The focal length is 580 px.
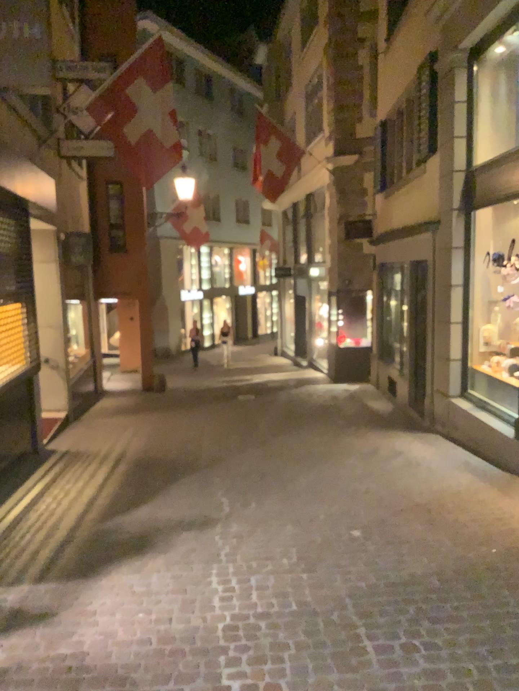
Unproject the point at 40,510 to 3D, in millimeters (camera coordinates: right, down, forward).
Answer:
(-1795, 1422, 4793)

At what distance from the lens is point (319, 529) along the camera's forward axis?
14.1ft

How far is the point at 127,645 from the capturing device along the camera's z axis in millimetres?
2844

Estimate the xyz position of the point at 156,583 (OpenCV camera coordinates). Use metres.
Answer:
(-0.61, 1.47, 3.49)

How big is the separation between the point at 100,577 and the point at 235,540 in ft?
3.25

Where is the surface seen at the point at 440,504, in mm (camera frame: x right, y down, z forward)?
(1478, 1355, 4715)

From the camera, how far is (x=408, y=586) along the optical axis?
339cm

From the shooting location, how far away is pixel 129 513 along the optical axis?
471cm

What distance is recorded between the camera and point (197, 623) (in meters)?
3.04

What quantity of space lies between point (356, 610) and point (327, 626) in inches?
9.2

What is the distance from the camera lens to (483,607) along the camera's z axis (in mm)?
3131

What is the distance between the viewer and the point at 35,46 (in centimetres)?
408

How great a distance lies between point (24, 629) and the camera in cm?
301

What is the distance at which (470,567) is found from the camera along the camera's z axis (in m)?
3.62
